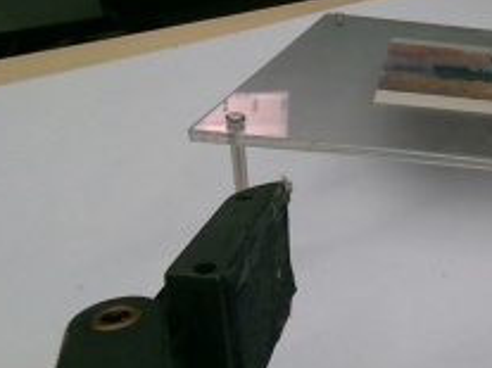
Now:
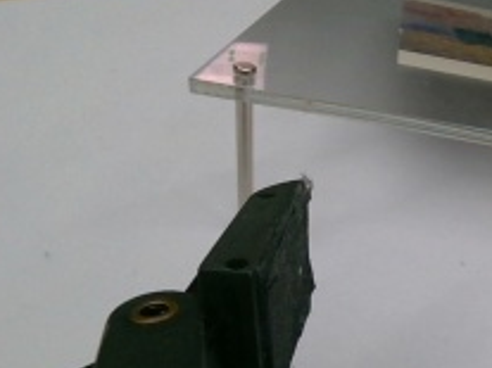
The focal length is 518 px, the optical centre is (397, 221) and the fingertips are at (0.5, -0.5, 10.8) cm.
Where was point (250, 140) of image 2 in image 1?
[245, 178]
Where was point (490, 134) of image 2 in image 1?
[465, 157]
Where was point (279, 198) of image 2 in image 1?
[256, 200]
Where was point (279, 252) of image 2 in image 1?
[251, 256]
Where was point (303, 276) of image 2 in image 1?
[281, 279]
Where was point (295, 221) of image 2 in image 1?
[272, 224]
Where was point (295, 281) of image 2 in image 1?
[272, 284]
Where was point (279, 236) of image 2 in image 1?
[252, 239]
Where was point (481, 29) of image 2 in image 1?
[460, 64]
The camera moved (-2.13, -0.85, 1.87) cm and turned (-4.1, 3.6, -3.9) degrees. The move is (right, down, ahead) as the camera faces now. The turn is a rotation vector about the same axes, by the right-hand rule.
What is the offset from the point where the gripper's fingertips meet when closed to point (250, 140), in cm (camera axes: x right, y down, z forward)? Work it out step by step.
In image 1: (245, 178)
Lens distortion: small
With the camera's turn undone = (245, 178) rotated by (4.1, -3.6, 3.9) degrees = (212, 127)
Shift in x = 212 - 250 = -38 px
Pixels from centre = 212 - 397 = -185 px
Depth = (focal length × move right - pixels from centre × move ahead) / shift = (518 × (-2.13) - (-185) × 1.87) / (-38) = (-1103.34 - (-345.95)) / (-38) = -757.39 / (-38) = 19.9 cm
Right of the camera = (x - centre x) × depth / focal length = (250 - 397) × 19.9 / 518 = -5.6 cm
Down from the camera = (y - centre y) × depth / focal length = (140 - 221) × 19.9 / 518 = -3.1 cm
Offset = (right, down, depth) - fingertips = (-5.6, -3.1, 19.9) - (0.5, -0.5, 10.8) = (-6.1, -2.6, 9.1) cm
Would the fingertips close on that exact spot? no
